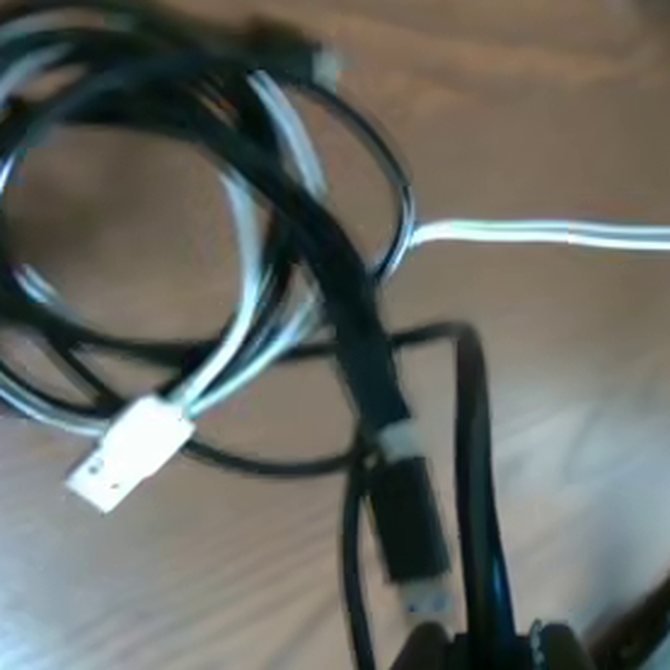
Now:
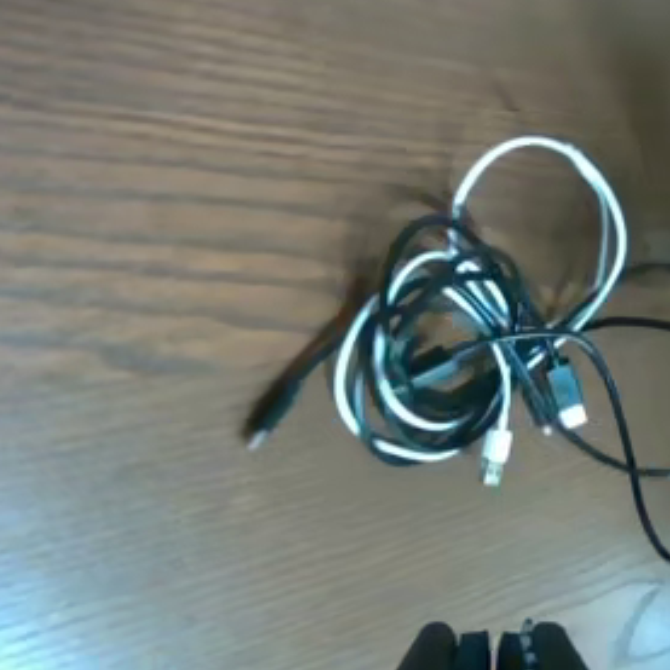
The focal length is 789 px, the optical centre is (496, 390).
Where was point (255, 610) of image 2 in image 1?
[177, 463]
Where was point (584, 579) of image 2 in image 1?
[535, 398]
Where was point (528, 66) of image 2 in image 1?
out of view
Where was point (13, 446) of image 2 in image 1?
out of view
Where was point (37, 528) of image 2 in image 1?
out of view
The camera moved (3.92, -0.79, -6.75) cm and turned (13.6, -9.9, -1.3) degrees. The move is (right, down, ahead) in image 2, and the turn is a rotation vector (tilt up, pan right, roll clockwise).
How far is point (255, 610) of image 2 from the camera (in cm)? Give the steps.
Match in image 1: (177, 463)
Lens distortion: small
Without the rotation = (177, 463) rotated by (-13.6, 9.9, 1.3) degrees = (312, 645)
Disparity in x = 312 − 255 = 57 px
Pixels from centre = 312 − 496 = -184 px
Depth = (focal length × move right − pixels from centre × move ahead) / disparity = (789 × 3.92 − (-184) × (-6.75)) / 57 = (3092.88 − 1242) / 57 = 1850.88 / 57 = 32.5 cm
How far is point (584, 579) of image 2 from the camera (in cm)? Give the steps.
Match in image 1: (535, 398)
Lens distortion: small
Without the rotation = (535, 398) rotated by (-13.6, 9.9, 1.3) degrees = (676, 595)
Disparity in x = 676 − 584 = 92 px
Pixels from centre = 676 − 496 = 180 px
Depth = (focal length × move right − pixels from centre × move ahead) / disparity = (789 × 3.92 − 180 × (-6.75)) / 92 = (3092.88 − (-1215)) / 92 = 4307.88 / 92 = 46.8 cm
